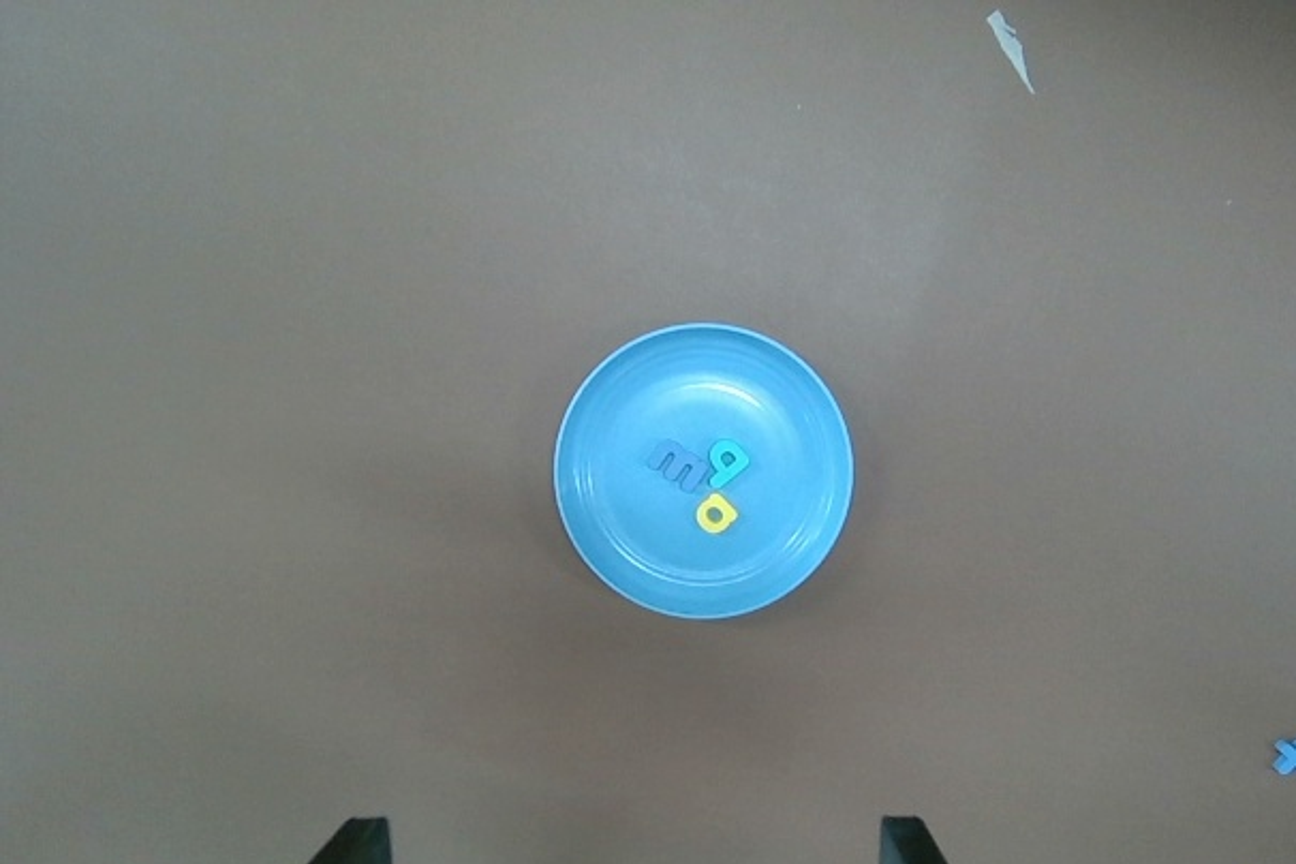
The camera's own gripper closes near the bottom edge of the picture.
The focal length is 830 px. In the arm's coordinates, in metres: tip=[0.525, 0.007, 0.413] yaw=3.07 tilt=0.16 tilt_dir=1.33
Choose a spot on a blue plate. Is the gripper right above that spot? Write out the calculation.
Blue plate: pixel (706, 469)
Going straight down, the gripper lands at: (691, 469)
Offset right in the image ≈ 0.010 m
Offset up in the image ≈ 0.000 m
Image right, in the arm's axes = (cos(yaw), sin(yaw)) = (cos(3.07), sin(3.07)) = (-0.997, 0.072)
Image up, in the arm's axes = (-sin(yaw), cos(yaw)) = (-0.072, -0.997)
Move = offset right × image right + offset up × image up = 0.010 × (-0.997, 0.072) + 0.000 × (-0.072, -0.997) = (-0.010, 0.001) m
New position = tip + move = (0.525, 0.007) + (-0.010, 0.001) = (0.515, 0.008) m
Distance to move = √((-0.010)² + 0.001²) = 0.010 m
Lined up (within 0.02 m)? 0.010 < 0.02, so yes
